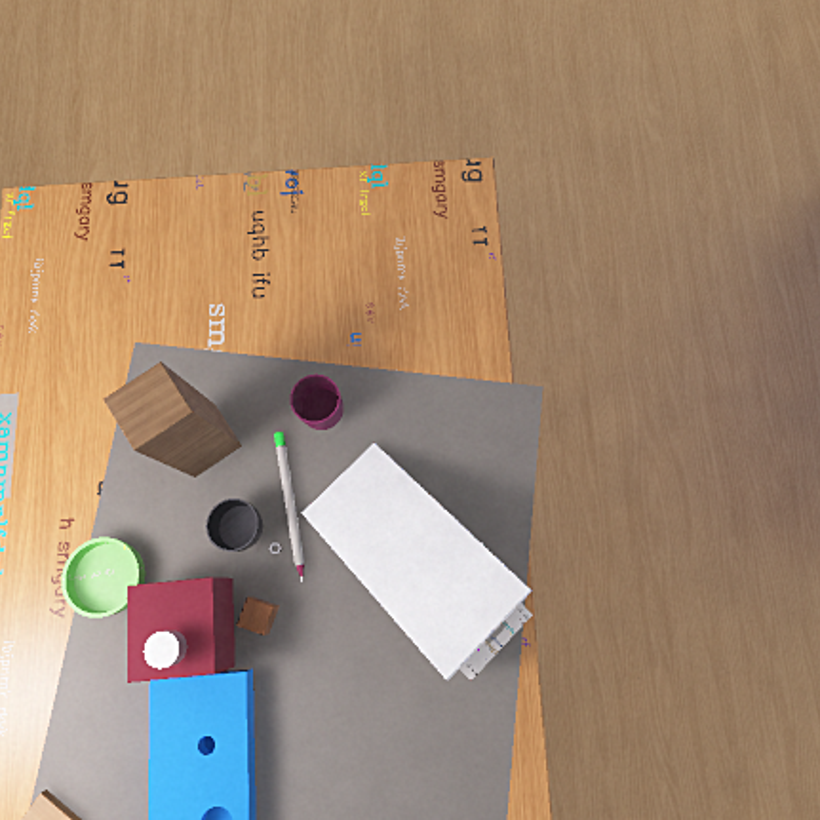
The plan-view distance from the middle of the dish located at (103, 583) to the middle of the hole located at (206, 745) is 17.4 cm.
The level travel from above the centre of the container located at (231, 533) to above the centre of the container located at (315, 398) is 13.3 cm.
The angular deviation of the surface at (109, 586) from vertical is 90°.
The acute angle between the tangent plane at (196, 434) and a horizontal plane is 90°.
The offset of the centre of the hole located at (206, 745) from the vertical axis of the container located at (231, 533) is 18.3 cm.
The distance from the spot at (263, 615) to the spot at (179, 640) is 7.9 cm.
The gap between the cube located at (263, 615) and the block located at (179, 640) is 0.8 cm.
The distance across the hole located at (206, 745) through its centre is 1.5 cm.
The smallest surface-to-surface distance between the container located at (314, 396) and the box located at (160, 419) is 6.1 cm.
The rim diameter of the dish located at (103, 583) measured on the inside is 6.3 cm.
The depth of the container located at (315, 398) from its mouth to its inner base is 4.3 cm.
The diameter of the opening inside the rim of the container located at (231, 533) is 4.4 cm.
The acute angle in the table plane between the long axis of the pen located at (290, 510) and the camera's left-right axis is 78°.
